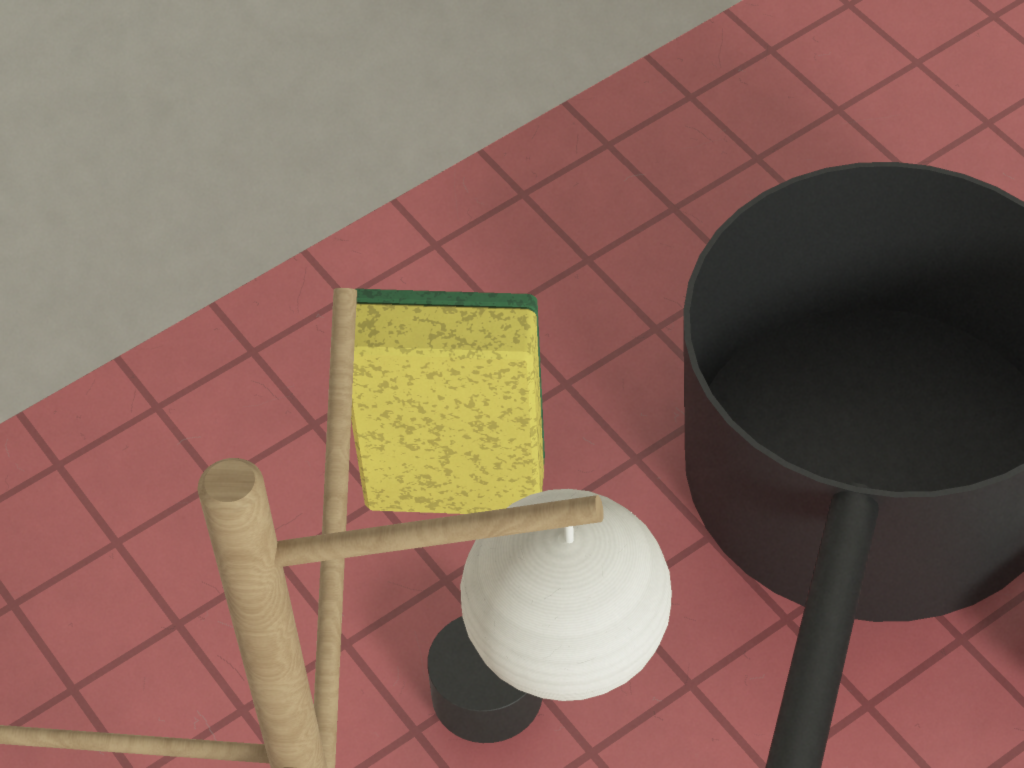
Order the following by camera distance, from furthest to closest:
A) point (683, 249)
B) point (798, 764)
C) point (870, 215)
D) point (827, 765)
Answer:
point (683, 249), point (870, 215), point (827, 765), point (798, 764)

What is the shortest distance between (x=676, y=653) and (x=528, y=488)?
0.290m

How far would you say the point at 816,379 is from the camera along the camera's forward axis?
4.056ft

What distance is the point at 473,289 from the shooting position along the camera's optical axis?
4.217 feet

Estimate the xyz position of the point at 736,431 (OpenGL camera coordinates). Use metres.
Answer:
(0.103, -0.022, -1.084)

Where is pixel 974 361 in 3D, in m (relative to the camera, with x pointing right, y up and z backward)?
(0.242, 0.012, -1.239)

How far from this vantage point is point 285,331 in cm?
127.3

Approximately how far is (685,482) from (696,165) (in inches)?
8.45

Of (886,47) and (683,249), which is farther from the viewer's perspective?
(886,47)

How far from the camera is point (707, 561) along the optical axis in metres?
1.178

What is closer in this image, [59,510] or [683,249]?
[59,510]

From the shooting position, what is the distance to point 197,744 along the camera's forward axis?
72.0 cm

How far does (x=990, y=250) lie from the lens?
3.917 feet

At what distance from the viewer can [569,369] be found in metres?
1.251

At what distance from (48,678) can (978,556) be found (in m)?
0.452

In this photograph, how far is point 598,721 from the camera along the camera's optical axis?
1128 millimetres

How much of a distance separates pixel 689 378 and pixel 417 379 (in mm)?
315
